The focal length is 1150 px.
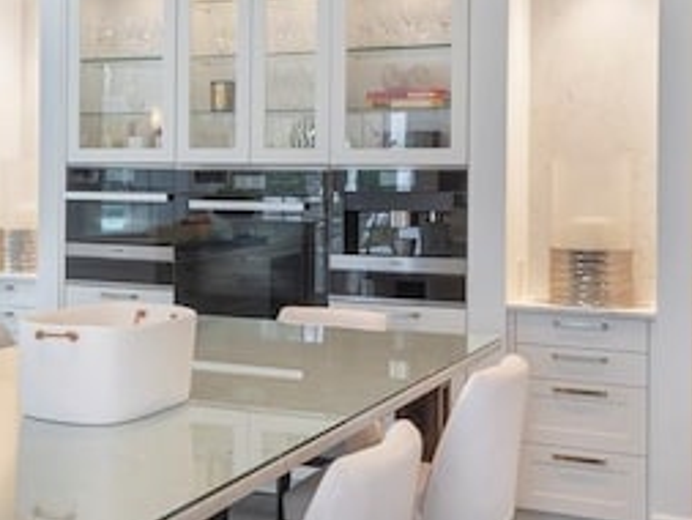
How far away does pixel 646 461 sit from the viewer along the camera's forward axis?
4.62m

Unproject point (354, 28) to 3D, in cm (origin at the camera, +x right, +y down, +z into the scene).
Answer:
(3, -97, 487)

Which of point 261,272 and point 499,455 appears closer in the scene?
point 499,455

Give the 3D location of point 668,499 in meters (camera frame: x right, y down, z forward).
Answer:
(1.20, 0.90, 4.56)

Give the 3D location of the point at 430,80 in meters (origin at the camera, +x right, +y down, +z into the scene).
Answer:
(0.34, -0.73, 4.78)

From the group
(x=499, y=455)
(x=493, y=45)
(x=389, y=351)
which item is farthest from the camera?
(x=493, y=45)

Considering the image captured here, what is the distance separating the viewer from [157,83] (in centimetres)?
517

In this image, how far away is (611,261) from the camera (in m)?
4.78

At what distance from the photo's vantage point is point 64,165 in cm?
531

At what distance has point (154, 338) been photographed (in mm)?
2304

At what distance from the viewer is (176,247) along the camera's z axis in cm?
515

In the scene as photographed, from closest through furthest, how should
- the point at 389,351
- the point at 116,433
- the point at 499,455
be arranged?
the point at 116,433 → the point at 499,455 → the point at 389,351

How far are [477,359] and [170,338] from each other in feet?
4.05

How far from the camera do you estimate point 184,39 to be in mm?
5097

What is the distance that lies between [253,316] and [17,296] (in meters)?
1.29

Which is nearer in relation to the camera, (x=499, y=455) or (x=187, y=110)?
(x=499, y=455)

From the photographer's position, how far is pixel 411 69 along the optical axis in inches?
189

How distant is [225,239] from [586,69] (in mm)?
1707

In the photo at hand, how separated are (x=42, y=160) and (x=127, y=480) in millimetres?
3793

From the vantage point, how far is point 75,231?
530 cm

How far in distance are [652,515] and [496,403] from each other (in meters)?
2.20

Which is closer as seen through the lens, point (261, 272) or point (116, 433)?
point (116, 433)

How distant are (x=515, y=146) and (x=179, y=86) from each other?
4.89 feet
